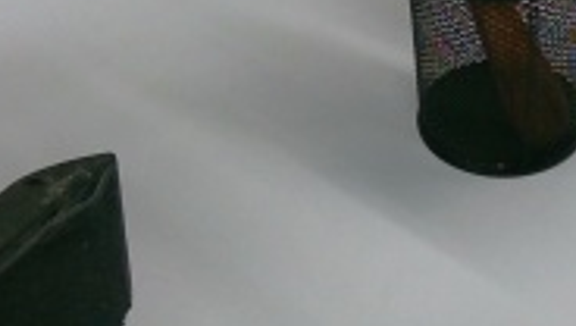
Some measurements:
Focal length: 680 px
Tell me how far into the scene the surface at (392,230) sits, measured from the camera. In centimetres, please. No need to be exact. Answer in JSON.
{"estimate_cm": 29}
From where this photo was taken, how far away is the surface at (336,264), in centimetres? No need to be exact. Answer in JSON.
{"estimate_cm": 29}
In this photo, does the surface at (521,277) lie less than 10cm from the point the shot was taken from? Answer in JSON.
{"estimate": false}
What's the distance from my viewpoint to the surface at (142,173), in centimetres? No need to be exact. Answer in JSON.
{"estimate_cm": 35}
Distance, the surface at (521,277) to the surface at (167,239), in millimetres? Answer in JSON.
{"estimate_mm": 155}
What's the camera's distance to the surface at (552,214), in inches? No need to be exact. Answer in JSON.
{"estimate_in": 11}
